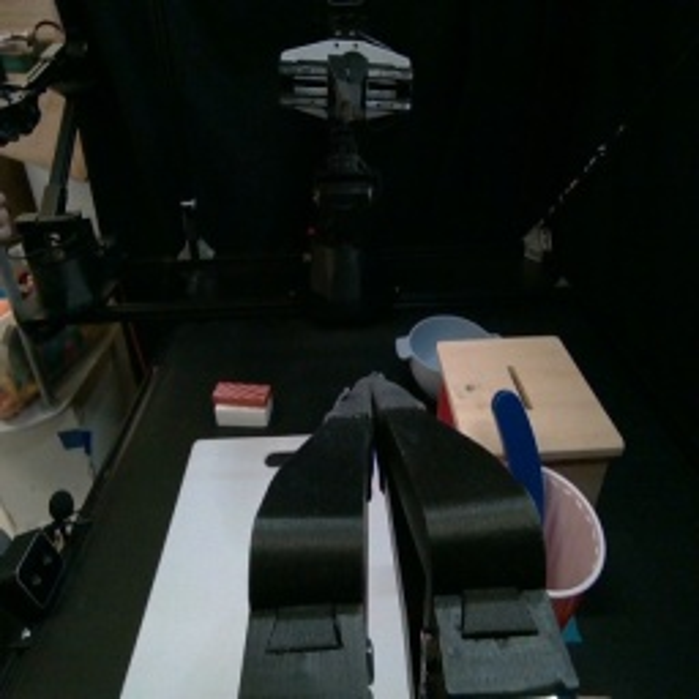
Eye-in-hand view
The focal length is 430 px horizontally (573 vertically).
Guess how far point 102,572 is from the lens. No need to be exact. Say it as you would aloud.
Forty-three centimetres
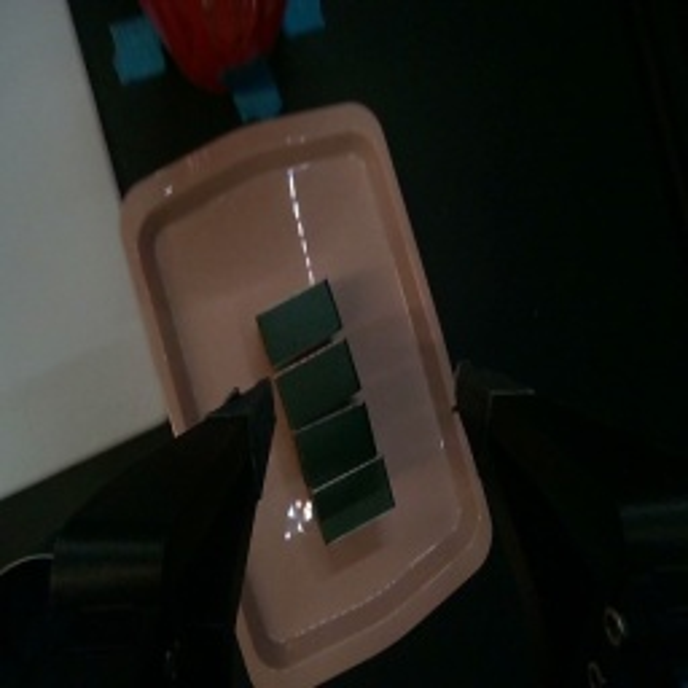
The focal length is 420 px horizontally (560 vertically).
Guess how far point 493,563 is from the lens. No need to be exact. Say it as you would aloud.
Twenty-five centimetres
